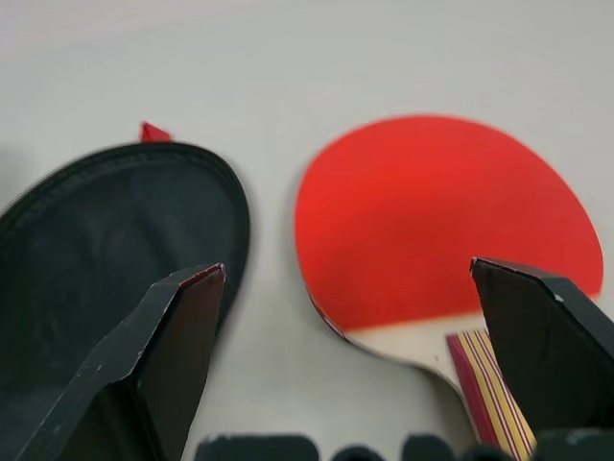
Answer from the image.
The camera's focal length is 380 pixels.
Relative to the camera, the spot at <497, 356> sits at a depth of 9.0cm.
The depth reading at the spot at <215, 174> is 25.8cm.
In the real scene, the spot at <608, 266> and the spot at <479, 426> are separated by 12.6cm, point to point.
